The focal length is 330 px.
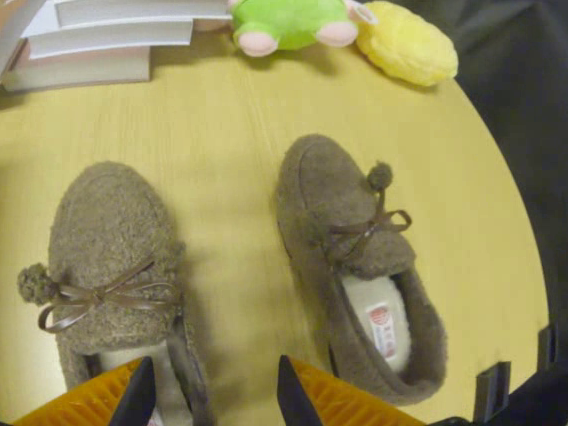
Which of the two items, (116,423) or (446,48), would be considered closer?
(116,423)

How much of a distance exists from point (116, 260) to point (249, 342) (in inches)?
4.73

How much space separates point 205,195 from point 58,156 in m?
0.142

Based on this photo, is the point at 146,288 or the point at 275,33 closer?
the point at 146,288

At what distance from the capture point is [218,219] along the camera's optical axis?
10.17 inches

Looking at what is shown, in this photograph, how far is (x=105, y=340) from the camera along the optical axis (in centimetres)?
12.3

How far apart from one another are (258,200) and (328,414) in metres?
0.211

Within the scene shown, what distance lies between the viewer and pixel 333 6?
0.309 m

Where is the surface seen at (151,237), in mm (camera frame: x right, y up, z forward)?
(-74, -15, 173)

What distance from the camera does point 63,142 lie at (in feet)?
0.806

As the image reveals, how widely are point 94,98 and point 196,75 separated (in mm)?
117

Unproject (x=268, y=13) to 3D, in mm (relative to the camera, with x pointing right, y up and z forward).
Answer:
(-5, 257, 304)

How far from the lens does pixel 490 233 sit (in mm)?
360

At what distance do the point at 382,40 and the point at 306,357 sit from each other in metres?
0.461

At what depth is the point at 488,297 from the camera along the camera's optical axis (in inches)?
12.45

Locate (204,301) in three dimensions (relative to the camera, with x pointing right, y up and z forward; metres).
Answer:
(-0.056, -0.073, 0.224)

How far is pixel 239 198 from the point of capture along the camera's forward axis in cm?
27.3

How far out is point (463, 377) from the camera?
0.861 feet

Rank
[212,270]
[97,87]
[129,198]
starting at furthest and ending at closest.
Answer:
1. [97,87]
2. [212,270]
3. [129,198]

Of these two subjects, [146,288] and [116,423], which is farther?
[146,288]

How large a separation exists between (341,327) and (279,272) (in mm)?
78

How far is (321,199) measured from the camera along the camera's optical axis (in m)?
0.225

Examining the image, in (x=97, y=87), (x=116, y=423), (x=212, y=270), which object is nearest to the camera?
(x=116, y=423)
